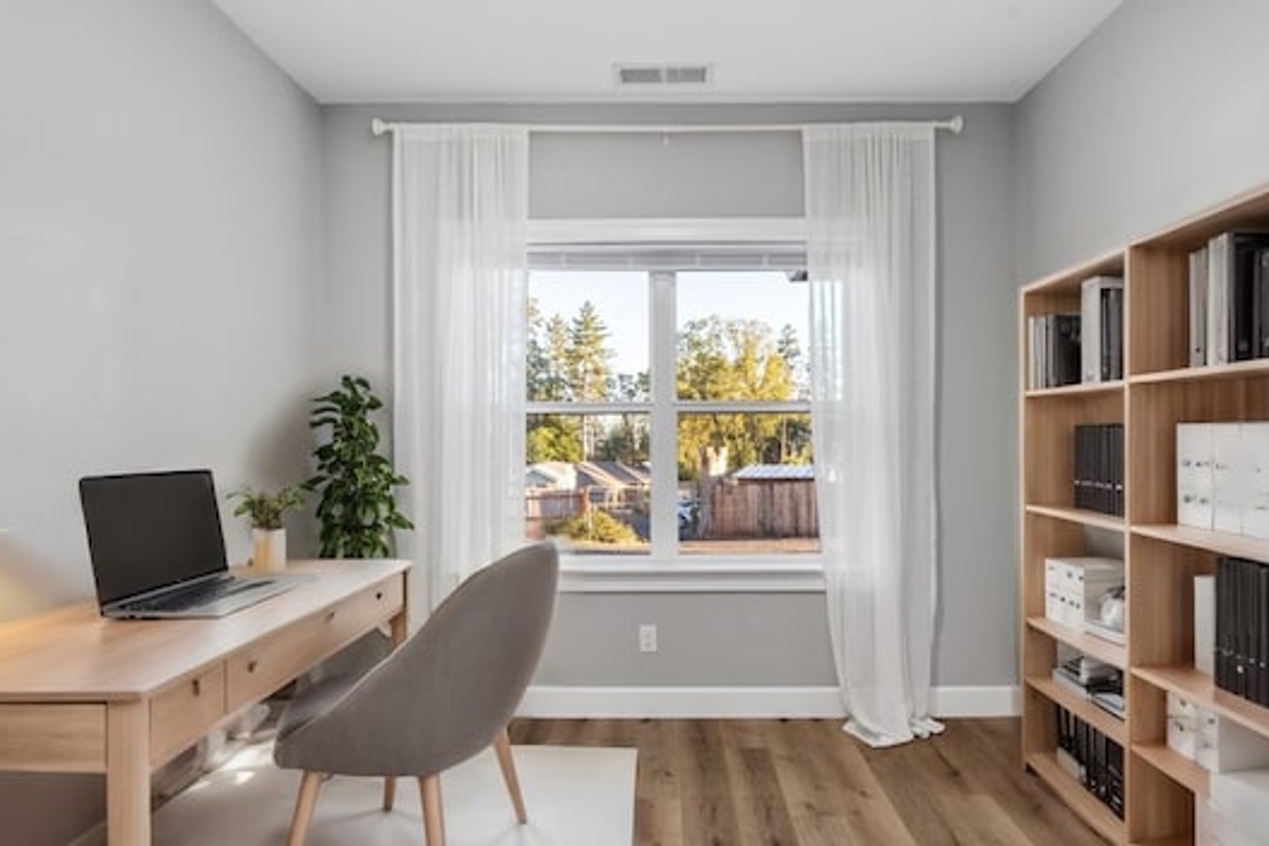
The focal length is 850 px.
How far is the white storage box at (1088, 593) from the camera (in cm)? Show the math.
Edges: (1043, 583), (1123, 583)
True size ~ 25.5 cm
Size in the image = 1123 - 1043 = 80 px
Depth = focal length * true size / size in the image = 850 * 25.5 / 80 = 270.9 cm
